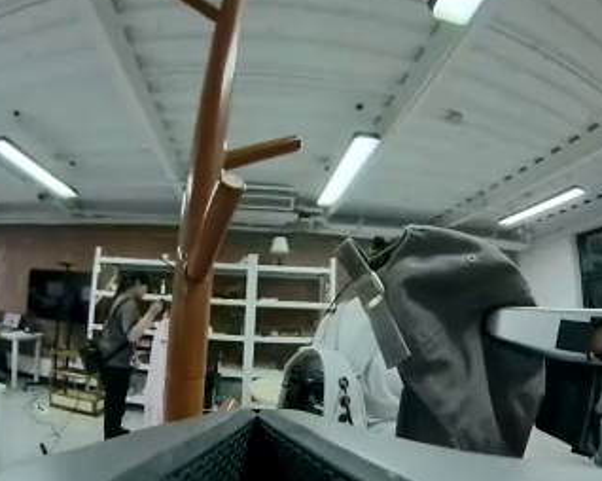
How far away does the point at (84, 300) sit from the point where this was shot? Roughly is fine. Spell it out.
Two hundred ninety-nine centimetres.
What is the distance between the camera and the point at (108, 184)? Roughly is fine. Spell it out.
Three hundred thirteen centimetres.
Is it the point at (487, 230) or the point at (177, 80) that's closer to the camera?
The point at (177, 80).
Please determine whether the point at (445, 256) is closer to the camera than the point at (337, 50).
Yep.
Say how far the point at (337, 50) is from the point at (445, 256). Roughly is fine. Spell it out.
One hundred ninety-four centimetres.
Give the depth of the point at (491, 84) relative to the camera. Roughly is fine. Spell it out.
One hundred eighty-six centimetres.
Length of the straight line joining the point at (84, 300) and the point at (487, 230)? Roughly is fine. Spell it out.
Five hundred ninety-seven centimetres.
